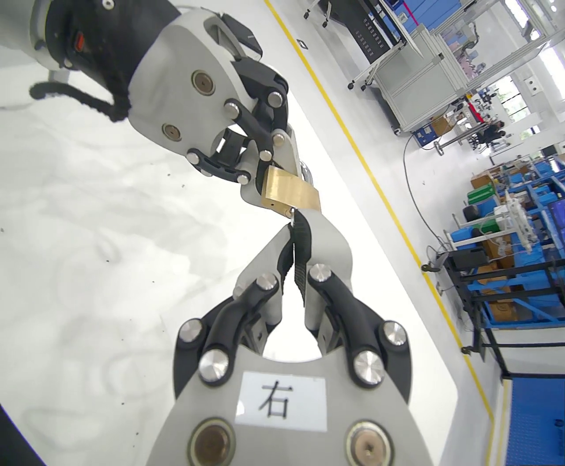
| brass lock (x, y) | (290, 194) |
